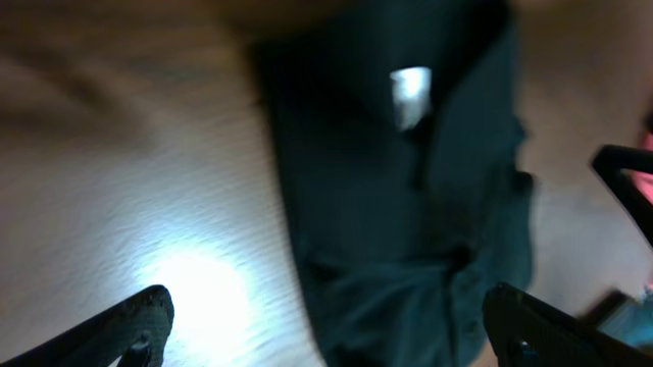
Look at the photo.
Operator: I want to know how far the surface at column 136, row 60 is from the camera.
(a) 7 cm
(b) 13 cm
Robot: (b) 13 cm
Operator: Report the depth value at the surface at column 428, row 261.
(a) 17 cm
(b) 25 cm
Robot: (b) 25 cm
Operator: Taking depth into account, what's the distance between the surface at column 584, row 331 and the surface at column 431, row 69?
(a) 35 cm
(b) 17 cm
(c) 9 cm
(d) 4 cm
Robot: (b) 17 cm
Operator: Is the surface at column 515, row 239 or is the surface at column 253, row 273 the farther one from the camera?
(a) the surface at column 515, row 239
(b) the surface at column 253, row 273
Robot: (a) the surface at column 515, row 239
Operator: For this photo, is the surface at column 584, row 331 or the surface at column 418, row 181 closer to the camera?
(a) the surface at column 418, row 181
(b) the surface at column 584, row 331
Robot: (b) the surface at column 584, row 331
Operator: I want to know how far the surface at column 431, row 69 is from the camera.
(a) 2 cm
(b) 9 cm
(c) 4 cm
(d) 21 cm
Robot: (d) 21 cm
Operator: Let me check the distance from the surface at column 428, row 261 to the surface at column 515, row 239.
(a) 24 cm
(b) 11 cm
(c) 16 cm
(d) 36 cm
Robot: (b) 11 cm
Operator: How far does the surface at column 253, row 273 sit from the surface at column 418, row 181?
(a) 49 cm
(b) 12 cm
(c) 19 cm
(d) 31 cm
Robot: (b) 12 cm
